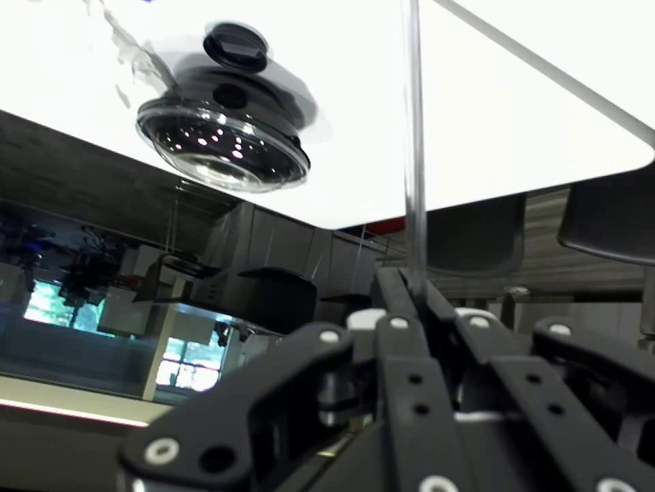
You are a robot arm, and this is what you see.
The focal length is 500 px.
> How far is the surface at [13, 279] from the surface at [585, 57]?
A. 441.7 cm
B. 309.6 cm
A
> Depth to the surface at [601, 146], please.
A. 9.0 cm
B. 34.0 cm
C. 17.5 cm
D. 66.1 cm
D
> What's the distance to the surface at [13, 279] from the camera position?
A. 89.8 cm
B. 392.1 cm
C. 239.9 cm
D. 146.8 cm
B
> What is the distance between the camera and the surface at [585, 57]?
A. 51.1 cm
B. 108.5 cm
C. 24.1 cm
A
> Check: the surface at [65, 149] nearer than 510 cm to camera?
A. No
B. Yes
B
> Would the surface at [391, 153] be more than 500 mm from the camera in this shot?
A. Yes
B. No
A
